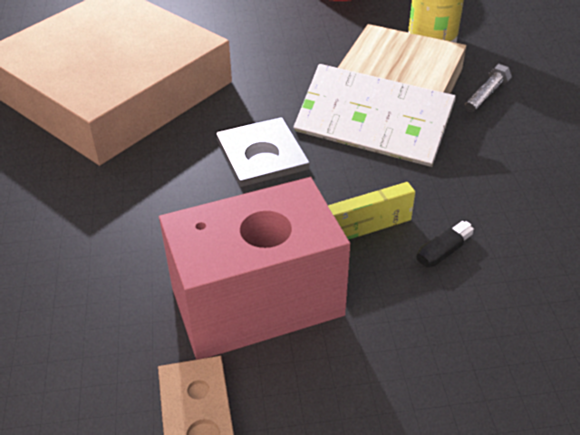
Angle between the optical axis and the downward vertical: 45 deg
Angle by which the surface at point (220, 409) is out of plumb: 90 deg
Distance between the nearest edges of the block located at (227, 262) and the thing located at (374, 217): 0.4 cm
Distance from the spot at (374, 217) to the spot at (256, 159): 13.6 cm
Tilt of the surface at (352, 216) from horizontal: 90 deg
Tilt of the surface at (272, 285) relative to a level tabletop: 90 deg
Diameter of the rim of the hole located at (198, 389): 1.5 cm
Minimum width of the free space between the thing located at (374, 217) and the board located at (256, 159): 8.0 cm
